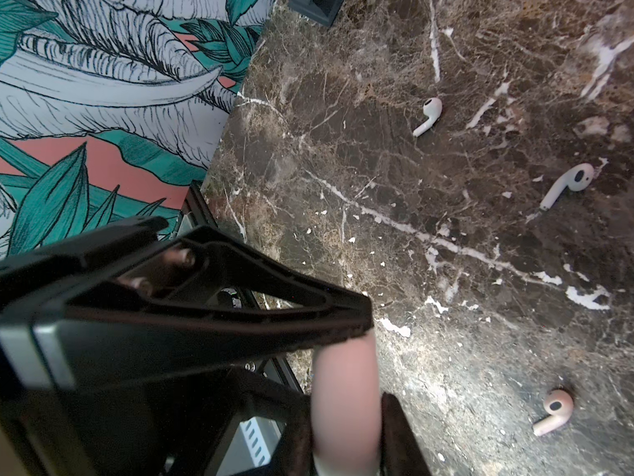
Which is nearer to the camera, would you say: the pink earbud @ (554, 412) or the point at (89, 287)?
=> It looks like the point at (89, 287) is nearer.
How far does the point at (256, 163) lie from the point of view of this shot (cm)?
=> It's 45.2 cm away.
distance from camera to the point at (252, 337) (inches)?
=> I'd say 3.0 in.
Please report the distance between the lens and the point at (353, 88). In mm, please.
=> It's about 321 mm away.
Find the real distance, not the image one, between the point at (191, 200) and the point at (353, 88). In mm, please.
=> Roughly 436 mm in a straight line.
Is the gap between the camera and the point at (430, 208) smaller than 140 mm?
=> nope
